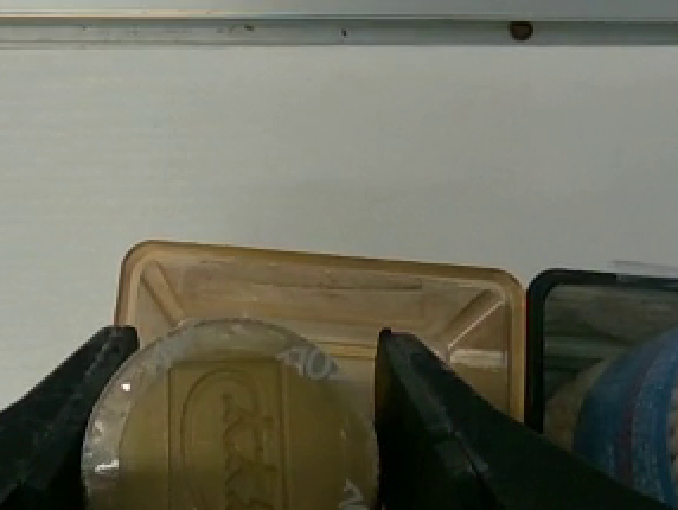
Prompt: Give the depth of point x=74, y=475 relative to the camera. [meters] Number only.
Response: 0.097

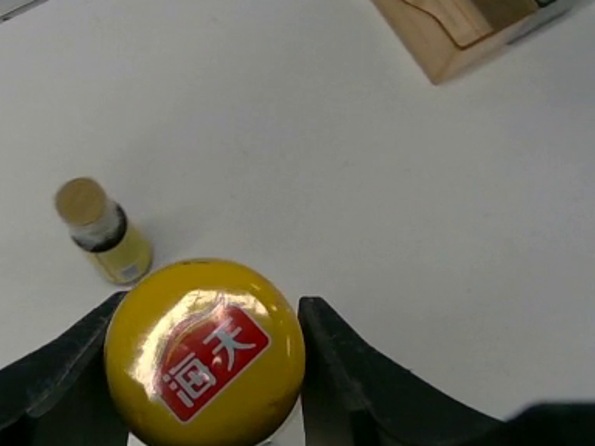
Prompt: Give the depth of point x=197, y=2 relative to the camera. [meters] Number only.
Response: 0.541

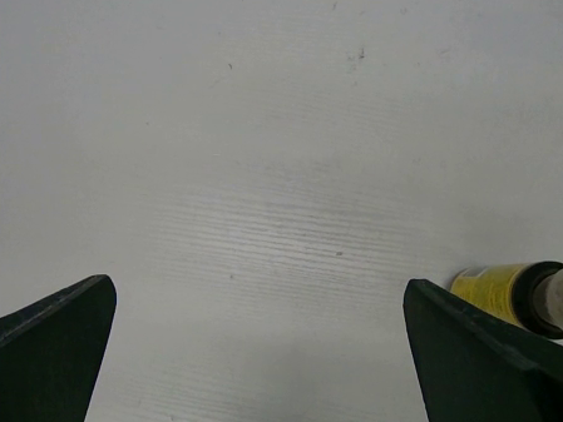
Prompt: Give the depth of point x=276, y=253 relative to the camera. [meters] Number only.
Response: 0.332

